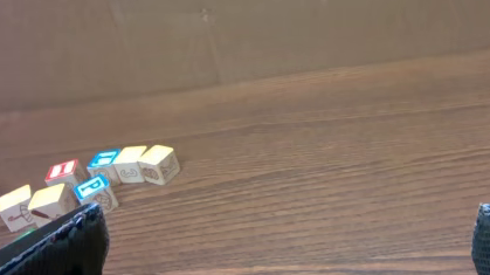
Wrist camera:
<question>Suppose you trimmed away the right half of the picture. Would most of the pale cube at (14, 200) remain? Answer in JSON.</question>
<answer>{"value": "yes"}</answer>
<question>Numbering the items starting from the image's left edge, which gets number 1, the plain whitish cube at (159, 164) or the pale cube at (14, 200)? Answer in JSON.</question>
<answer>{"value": "the pale cube"}</answer>
